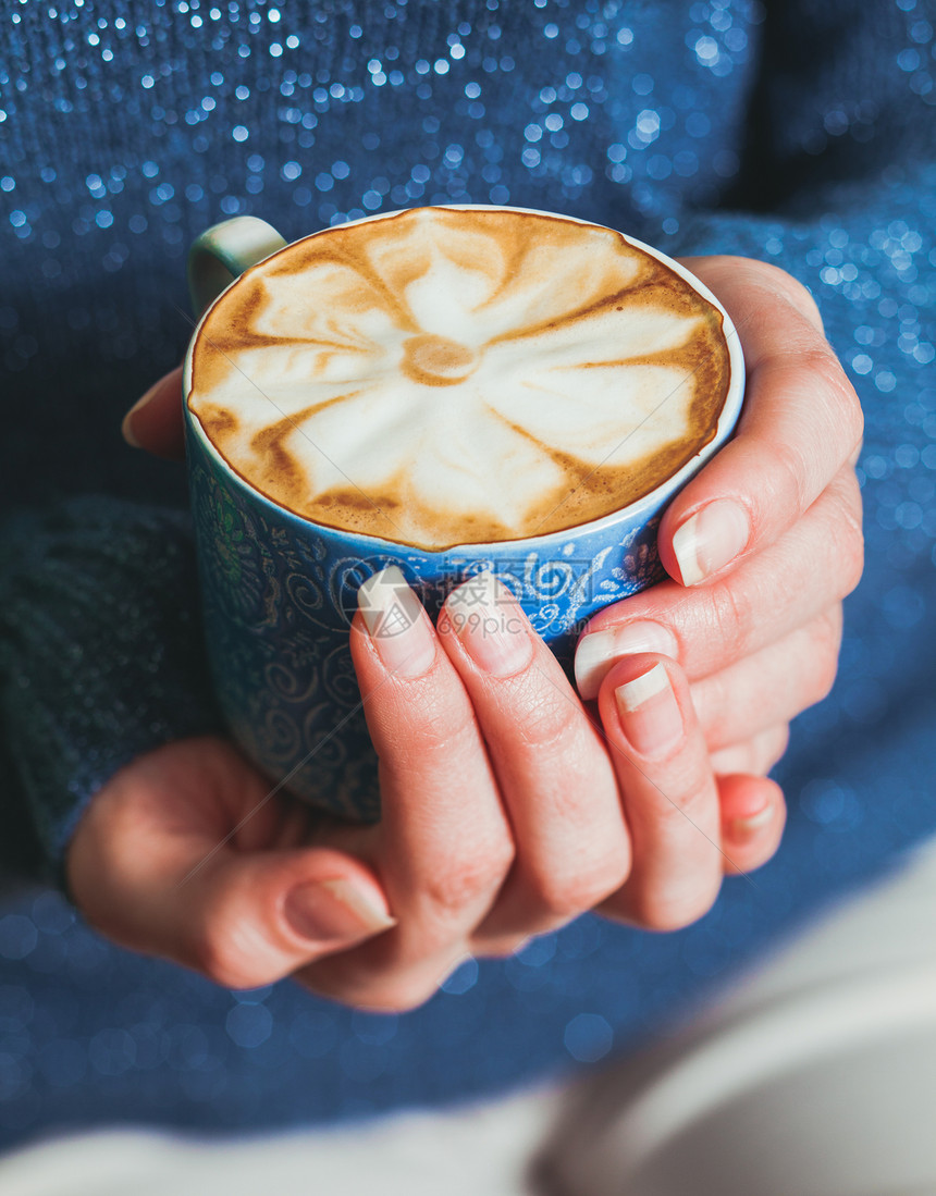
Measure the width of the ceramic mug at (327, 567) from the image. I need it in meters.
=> I'd estimate 0.086 meters.
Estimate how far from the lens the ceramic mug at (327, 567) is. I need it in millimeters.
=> Roughly 209 millimeters.
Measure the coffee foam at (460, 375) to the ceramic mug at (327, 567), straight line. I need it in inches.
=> That's roughly 1.6 inches.
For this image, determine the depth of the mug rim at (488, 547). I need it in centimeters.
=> Looks like 20.2 centimeters.
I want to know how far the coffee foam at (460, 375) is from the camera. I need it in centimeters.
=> I'd say 22.6 centimeters.
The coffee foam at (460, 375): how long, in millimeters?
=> Around 84 millimeters long.
